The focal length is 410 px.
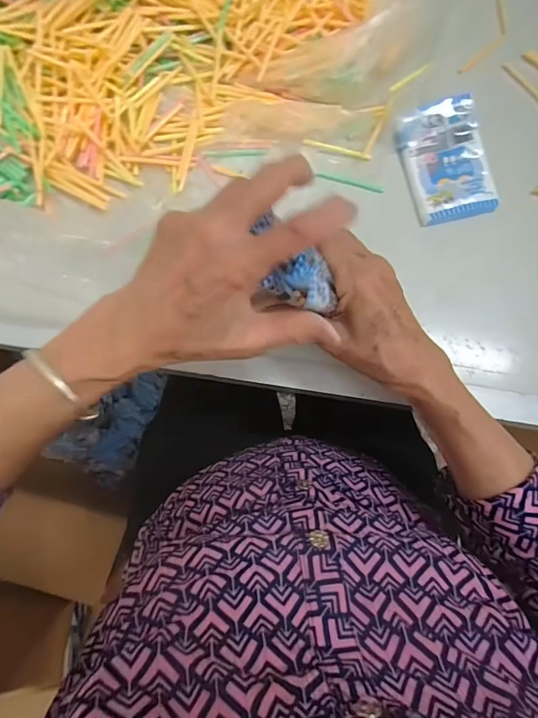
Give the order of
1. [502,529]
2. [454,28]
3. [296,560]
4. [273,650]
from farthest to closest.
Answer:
[454,28]
[502,529]
[296,560]
[273,650]

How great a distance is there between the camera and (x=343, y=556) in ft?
0.832

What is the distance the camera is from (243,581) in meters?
0.233

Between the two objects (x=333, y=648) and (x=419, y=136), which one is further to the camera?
(x=419, y=136)

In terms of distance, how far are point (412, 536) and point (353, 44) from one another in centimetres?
38.9

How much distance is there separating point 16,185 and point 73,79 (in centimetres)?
10.3

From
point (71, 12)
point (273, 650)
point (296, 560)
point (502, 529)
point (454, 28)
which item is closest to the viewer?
point (273, 650)

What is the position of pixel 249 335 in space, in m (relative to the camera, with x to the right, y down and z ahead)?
(-0.011, -0.014, 0.239)

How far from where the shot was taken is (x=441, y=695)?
192 millimetres

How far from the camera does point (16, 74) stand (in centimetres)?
34.5

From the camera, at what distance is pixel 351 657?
0.210 meters

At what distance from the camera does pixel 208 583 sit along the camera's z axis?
0.761 ft

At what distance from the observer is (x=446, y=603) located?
238mm

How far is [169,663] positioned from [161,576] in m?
0.058

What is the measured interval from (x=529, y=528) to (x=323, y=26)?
0.438 meters

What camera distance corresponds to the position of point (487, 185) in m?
0.359

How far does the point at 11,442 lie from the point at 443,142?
1.339 feet

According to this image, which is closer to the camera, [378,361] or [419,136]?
[378,361]

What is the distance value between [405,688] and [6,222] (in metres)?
0.361

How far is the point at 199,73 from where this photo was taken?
1.218 ft

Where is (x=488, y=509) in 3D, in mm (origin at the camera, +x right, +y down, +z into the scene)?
(153, 105, 286)

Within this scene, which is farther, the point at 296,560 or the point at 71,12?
the point at 71,12

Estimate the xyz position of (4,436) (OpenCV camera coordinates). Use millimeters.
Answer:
(-143, 42, 222)
